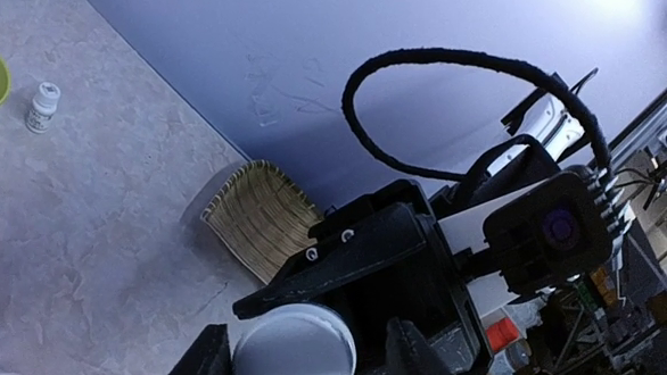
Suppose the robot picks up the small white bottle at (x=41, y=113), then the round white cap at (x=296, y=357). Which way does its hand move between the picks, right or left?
right
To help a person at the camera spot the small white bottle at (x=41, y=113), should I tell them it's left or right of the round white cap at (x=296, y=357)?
left
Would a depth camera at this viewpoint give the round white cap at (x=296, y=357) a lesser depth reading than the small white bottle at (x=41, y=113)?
yes
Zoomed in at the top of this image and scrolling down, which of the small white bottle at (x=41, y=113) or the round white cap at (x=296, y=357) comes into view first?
the small white bottle
